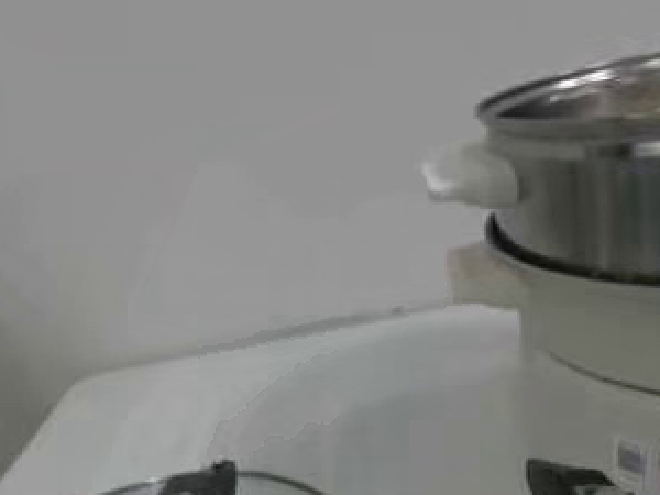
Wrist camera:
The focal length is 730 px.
depth of pixel (31, 216)
Round it. Answer: 28 inches
Which is closest to the camera between pixel (480, 348) and pixel (375, 452)? Answer: Pixel (375, 452)
which of pixel (595, 23) and pixel (93, 485) does the camera see from farther away Answer: Pixel (595, 23)
How far does pixel (595, 23) sit from pixel (93, 485)? Round it. Answer: 23 inches
Depth order question: does pixel (496, 434) come after pixel (223, 5) going away from the camera? True or false? Answer: False
